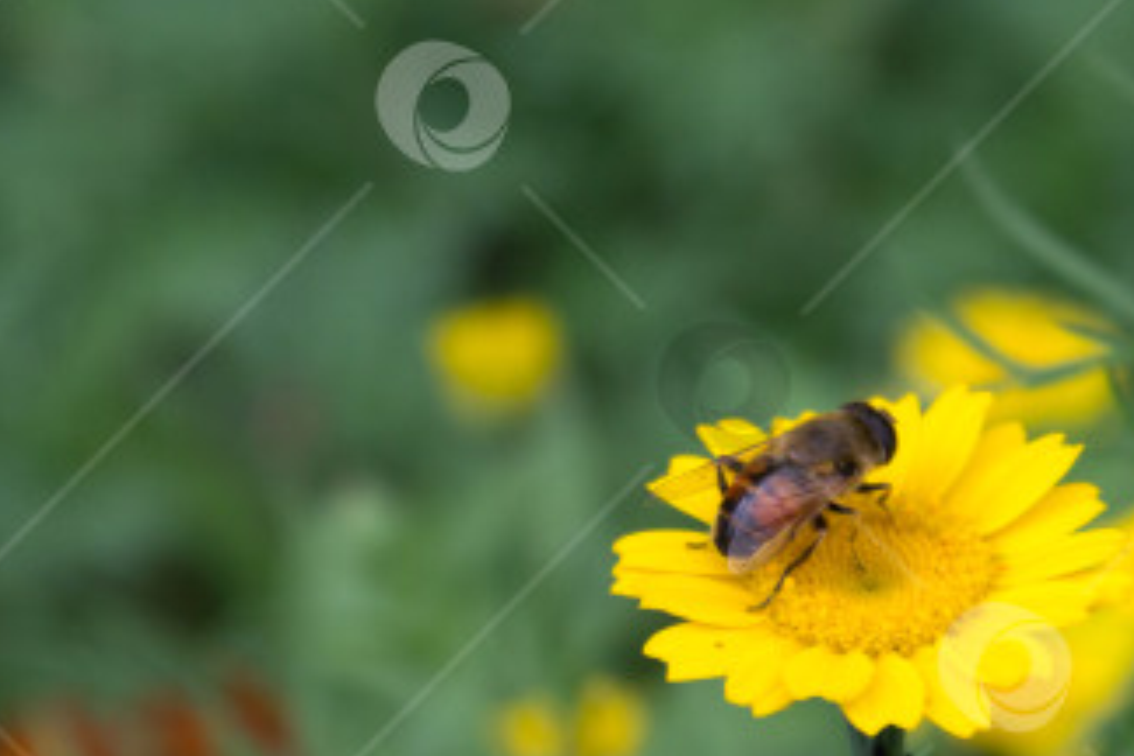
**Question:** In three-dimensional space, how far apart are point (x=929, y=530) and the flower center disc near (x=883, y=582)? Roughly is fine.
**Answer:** roughly 1 centimetre

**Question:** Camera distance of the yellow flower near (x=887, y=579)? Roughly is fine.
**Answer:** That's 34 centimetres.

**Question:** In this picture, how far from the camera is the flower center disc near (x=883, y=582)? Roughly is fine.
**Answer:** Roughly 34 centimetres from the viewpoint.

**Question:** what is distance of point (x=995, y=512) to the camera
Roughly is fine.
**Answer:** The depth is 35 centimetres.

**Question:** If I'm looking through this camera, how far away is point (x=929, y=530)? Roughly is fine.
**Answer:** 35 centimetres, roughly.

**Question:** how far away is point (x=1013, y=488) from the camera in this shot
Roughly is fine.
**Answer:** Estimated at 35 centimetres.

